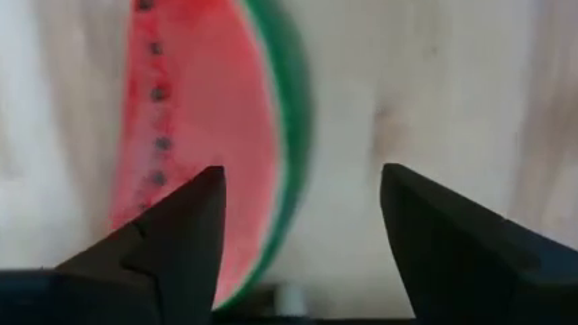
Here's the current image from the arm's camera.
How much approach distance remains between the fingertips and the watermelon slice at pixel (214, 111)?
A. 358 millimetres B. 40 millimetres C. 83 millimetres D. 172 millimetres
B
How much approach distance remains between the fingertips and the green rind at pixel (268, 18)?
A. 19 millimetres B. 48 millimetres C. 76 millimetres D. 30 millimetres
B
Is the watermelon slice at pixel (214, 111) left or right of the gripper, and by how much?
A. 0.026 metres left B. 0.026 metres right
A
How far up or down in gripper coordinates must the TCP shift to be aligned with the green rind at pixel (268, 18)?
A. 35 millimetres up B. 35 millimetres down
A
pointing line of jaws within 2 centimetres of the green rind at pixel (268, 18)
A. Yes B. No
B
